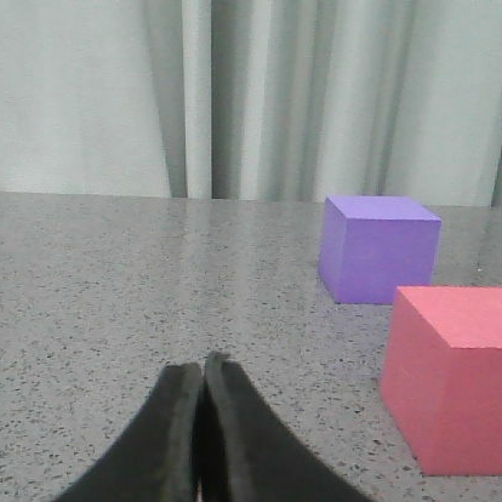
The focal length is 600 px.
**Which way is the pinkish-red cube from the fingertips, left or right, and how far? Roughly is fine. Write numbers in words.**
right: one hundred ten millimetres

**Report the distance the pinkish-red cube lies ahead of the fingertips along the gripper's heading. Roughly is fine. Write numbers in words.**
one hundred millimetres

